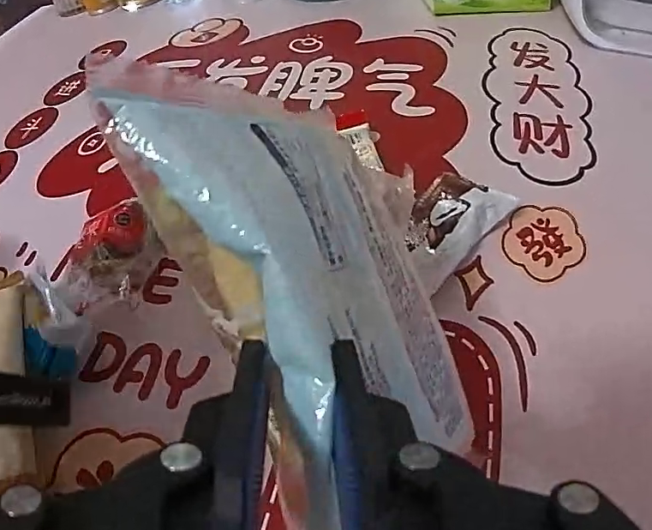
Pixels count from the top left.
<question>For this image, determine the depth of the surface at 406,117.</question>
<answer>About 36.6 cm.</answer>
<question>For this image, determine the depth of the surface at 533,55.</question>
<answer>About 40.7 cm.</answer>
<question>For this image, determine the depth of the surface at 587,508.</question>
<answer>About 6.6 cm.</answer>
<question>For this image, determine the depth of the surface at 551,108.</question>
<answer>About 35.6 cm.</answer>
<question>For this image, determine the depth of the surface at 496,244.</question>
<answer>About 28.3 cm.</answer>
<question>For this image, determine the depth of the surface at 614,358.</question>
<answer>About 22.8 cm.</answer>
